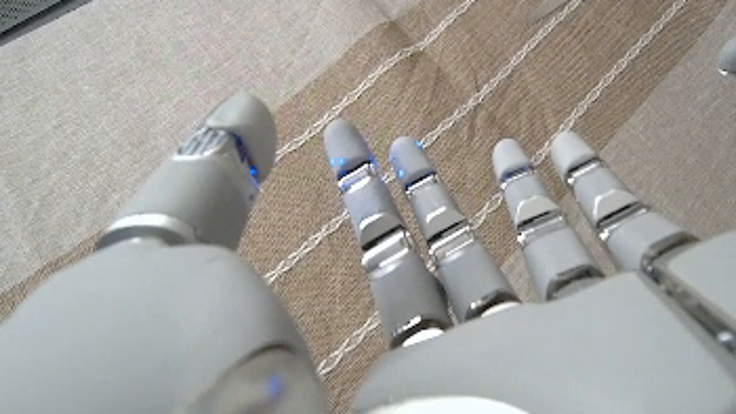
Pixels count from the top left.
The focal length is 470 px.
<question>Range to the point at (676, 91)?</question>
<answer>57.4 centimetres</answer>
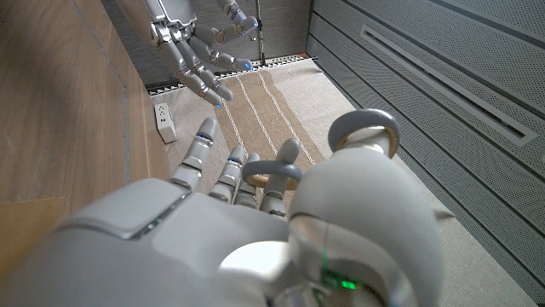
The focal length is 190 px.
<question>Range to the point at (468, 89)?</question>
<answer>103.6 centimetres</answer>
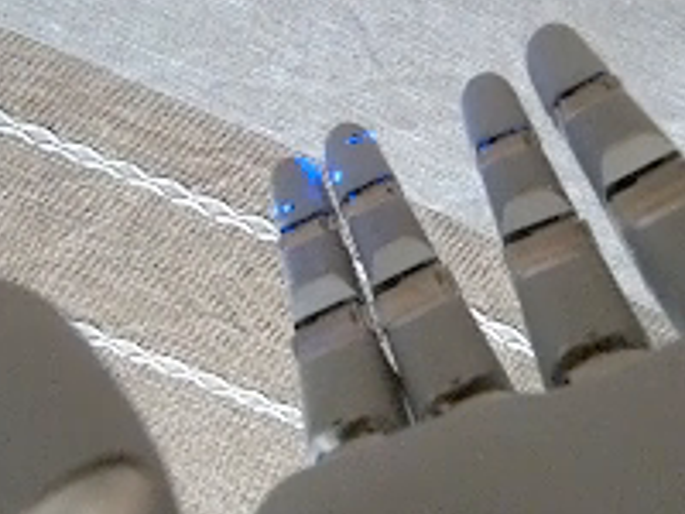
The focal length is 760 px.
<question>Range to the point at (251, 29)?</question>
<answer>47.6 centimetres</answer>
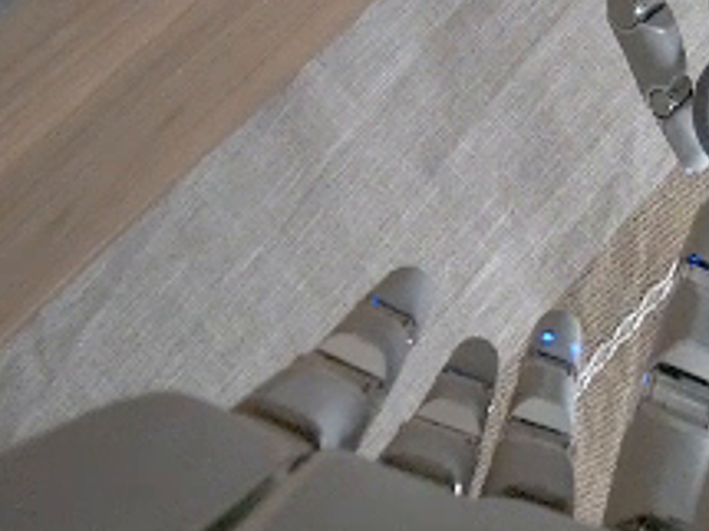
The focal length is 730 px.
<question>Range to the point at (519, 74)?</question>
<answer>54.9 centimetres</answer>
